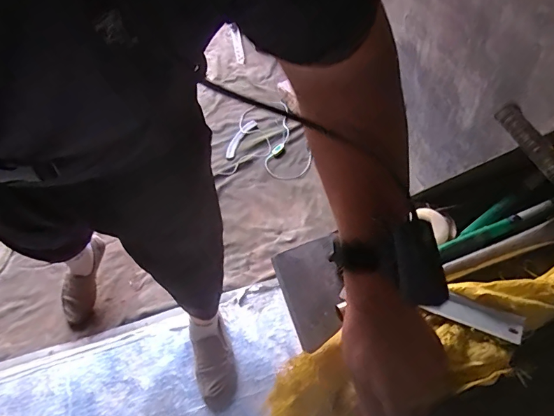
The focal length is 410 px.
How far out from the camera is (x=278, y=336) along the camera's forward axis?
1.094 meters

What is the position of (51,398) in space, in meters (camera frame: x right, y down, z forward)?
(-0.570, 0.481, 1.037)

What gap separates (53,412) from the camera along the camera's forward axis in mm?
1018

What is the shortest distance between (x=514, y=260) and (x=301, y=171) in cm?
97.2

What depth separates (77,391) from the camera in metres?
1.044

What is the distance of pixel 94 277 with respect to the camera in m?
1.209

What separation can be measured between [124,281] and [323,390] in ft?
3.072

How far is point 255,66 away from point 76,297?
114.2 centimetres

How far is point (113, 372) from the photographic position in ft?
3.512

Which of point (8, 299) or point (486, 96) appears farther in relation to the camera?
point (8, 299)

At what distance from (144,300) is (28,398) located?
0.358 metres

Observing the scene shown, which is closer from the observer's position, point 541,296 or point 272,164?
point 541,296

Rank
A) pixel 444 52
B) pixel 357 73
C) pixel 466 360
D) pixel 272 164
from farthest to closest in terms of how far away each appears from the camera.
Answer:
pixel 272 164
pixel 444 52
pixel 466 360
pixel 357 73

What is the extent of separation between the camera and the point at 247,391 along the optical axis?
103.1cm

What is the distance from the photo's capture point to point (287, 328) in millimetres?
1101

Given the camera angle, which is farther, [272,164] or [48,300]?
[272,164]

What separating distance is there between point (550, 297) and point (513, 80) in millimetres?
454

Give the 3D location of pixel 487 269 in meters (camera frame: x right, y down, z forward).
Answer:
(0.268, 0.079, 0.523)

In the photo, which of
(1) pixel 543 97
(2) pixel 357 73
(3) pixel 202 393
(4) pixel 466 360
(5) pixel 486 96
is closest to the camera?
(2) pixel 357 73

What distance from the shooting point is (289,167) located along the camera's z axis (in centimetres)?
145.1

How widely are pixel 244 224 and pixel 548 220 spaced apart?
935mm

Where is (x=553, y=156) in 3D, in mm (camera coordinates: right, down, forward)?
(357, -66, 530)

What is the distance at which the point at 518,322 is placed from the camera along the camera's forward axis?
0.435 meters
